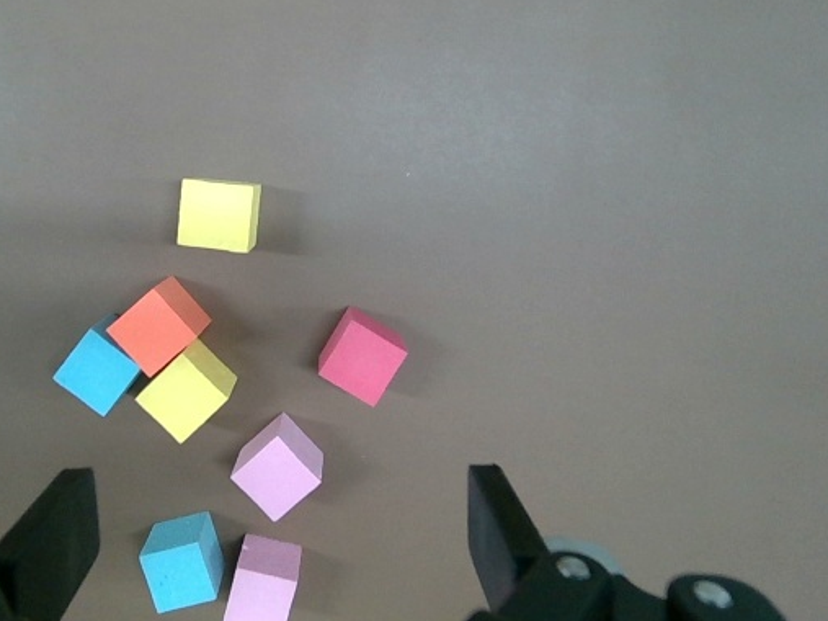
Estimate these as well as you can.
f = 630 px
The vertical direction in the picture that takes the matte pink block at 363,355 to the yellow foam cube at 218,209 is up.
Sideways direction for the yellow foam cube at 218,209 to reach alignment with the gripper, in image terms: right.
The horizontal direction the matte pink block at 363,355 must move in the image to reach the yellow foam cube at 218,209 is left.
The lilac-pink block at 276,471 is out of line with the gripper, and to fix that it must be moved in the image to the right.
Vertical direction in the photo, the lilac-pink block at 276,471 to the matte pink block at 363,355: up.
